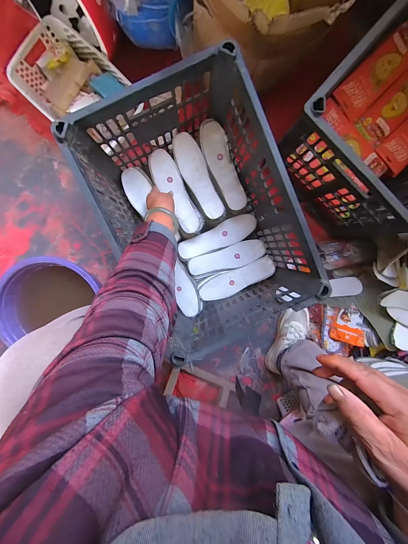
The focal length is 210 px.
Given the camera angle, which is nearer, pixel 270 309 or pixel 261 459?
pixel 261 459

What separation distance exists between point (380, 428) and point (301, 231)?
305 millimetres

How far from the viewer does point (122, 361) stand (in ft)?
0.604

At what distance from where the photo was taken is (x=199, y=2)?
0.412 m

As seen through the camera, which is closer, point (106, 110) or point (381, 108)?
point (106, 110)

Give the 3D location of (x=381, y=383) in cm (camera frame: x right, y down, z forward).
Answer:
(16.1, 10.1, 19.1)

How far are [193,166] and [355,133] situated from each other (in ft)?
1.466

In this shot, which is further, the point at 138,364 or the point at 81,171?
the point at 81,171

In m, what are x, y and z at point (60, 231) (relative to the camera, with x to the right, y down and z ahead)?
(-0.434, -0.123, 0.639)

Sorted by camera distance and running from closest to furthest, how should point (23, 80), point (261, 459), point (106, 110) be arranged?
point (261, 459), point (106, 110), point (23, 80)

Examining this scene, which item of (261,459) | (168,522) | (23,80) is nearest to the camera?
(168,522)

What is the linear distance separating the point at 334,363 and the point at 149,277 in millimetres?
243

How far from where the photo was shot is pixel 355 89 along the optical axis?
54.6 cm

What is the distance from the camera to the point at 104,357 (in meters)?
0.177

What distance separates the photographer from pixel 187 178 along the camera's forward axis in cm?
55.4

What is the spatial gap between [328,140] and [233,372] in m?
0.681

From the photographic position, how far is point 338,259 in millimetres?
604

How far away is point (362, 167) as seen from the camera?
1.295 feet

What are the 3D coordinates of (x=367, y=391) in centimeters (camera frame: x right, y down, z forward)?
(15.2, 11.1, 19.6)

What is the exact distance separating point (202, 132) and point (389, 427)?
61.7cm

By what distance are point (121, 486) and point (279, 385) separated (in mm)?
742

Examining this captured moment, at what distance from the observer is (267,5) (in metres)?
0.390

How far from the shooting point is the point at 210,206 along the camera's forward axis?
0.561 m
